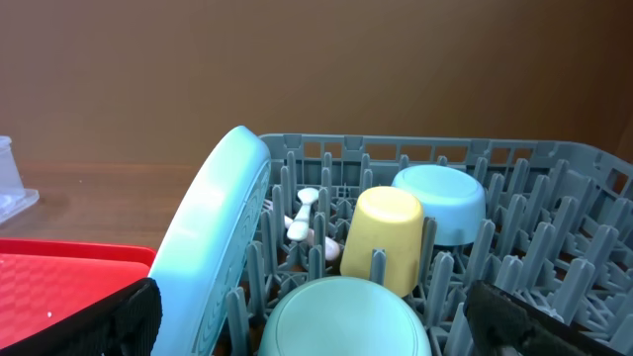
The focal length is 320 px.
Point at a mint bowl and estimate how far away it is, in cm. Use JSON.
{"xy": [341, 316], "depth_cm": 19.1}
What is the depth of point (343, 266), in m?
0.304
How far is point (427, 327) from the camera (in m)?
0.279
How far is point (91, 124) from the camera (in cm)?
62.0
